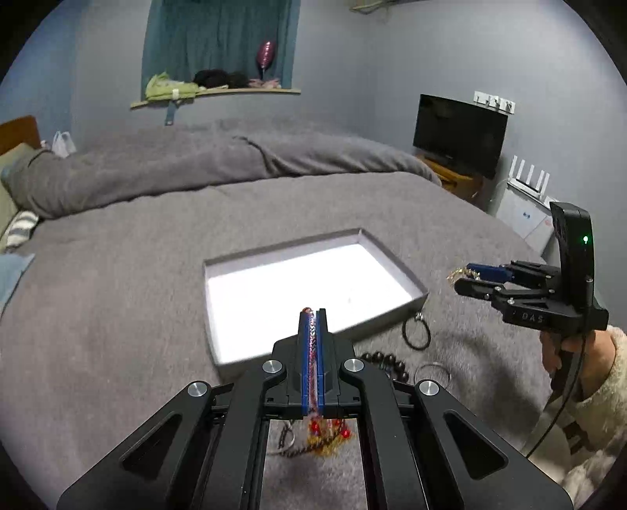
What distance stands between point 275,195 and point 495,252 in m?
0.600

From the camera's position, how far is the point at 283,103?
1.989m

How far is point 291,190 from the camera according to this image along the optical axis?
677 millimetres

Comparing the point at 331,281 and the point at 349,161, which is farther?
the point at 349,161

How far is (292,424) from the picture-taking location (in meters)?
0.200

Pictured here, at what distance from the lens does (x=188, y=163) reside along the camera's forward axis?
645 mm

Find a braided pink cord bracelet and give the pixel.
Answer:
(312, 341)

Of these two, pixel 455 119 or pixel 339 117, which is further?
pixel 339 117

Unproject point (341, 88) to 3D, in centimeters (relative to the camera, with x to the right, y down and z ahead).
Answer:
(29.5, -182.8, 210.2)

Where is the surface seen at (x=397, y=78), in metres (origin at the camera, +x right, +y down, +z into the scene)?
(0.801, -1.722, 1.722)

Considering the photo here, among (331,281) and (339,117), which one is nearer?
(331,281)

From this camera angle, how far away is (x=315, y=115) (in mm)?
2205

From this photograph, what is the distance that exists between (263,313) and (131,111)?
89.26 inches

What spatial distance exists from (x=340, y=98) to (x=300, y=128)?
4.855 ft

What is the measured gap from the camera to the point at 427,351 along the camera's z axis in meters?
0.272

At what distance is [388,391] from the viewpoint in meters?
0.066

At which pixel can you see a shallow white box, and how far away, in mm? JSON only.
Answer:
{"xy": [283, 248], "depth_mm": 402}

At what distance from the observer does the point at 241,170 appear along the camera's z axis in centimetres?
70.4

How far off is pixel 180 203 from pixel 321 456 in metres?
0.643
